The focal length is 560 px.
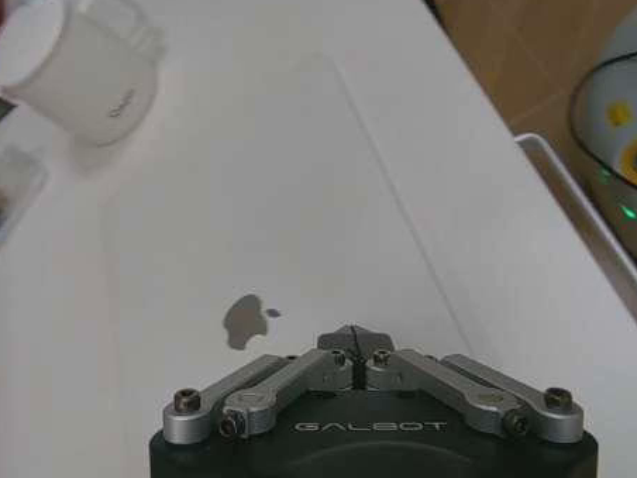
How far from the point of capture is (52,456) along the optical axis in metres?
0.380

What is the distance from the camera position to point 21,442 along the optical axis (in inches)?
15.74

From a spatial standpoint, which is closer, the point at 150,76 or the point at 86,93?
the point at 86,93

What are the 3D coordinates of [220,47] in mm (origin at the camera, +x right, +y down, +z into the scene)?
(-79, -155, 441)

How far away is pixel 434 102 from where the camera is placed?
0.328 metres

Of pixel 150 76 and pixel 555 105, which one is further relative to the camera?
pixel 555 105

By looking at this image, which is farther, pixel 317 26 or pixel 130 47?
pixel 130 47

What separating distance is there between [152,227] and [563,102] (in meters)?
0.941

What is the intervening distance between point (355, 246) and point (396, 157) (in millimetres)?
61

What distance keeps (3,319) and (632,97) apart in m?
0.776

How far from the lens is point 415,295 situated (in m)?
0.283

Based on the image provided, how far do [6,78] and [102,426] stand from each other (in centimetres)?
25.5

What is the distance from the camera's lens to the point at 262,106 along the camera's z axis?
38.4 centimetres

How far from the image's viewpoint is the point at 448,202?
0.302 metres

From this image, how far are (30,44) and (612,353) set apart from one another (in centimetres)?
41.8

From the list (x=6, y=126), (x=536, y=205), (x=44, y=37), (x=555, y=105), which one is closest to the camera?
(x=536, y=205)

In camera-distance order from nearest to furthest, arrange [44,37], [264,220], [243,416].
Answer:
[243,416] < [264,220] < [44,37]

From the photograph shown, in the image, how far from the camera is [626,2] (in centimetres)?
108.2

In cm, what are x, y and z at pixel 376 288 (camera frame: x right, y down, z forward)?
(3.1, 2.6, 29.5)

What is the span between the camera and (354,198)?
1.049 ft

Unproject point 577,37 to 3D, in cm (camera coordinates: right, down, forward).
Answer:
(52.9, -41.2, 110.5)

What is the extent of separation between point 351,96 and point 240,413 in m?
0.265

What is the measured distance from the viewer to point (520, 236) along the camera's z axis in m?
0.278
